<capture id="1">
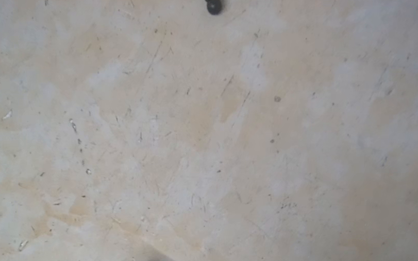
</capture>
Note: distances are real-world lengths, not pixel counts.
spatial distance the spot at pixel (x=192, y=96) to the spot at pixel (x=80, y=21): 8.7cm
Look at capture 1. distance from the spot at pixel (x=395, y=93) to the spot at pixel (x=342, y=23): 4.2cm
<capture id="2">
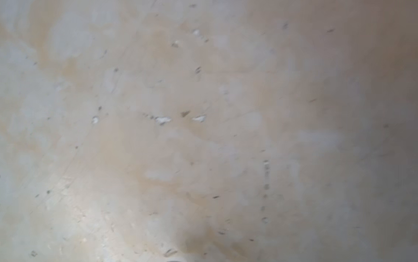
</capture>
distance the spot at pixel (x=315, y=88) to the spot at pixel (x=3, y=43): 19.2cm
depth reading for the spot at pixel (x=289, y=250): 14.5cm
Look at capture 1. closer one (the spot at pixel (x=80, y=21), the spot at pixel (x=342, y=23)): the spot at pixel (x=342, y=23)
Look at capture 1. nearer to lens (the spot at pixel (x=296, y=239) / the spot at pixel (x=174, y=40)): the spot at pixel (x=296, y=239)
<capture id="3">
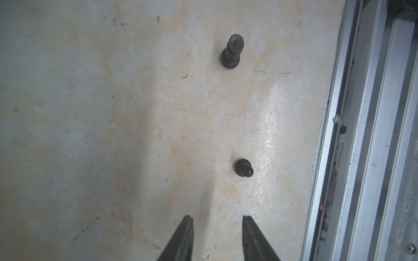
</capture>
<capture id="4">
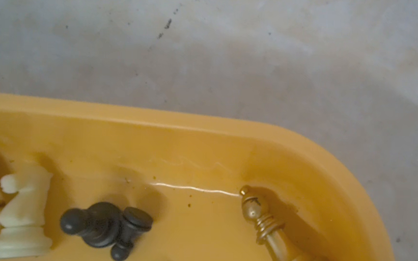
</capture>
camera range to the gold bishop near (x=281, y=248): 14.8cm
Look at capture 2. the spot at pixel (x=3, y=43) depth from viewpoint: 15.0cm
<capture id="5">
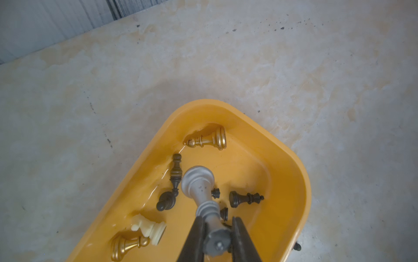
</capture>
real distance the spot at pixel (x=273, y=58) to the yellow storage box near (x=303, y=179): 17.7cm
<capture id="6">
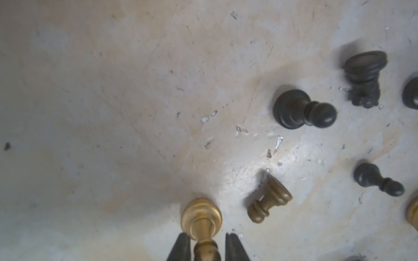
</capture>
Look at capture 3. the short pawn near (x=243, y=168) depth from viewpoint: 12.2cm
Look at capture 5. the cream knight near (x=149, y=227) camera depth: 17.0cm
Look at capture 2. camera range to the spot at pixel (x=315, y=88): 15.7cm
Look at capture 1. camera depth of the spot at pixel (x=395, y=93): 17.3cm
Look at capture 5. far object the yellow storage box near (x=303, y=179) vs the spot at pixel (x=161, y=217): the spot at pixel (x=161, y=217)
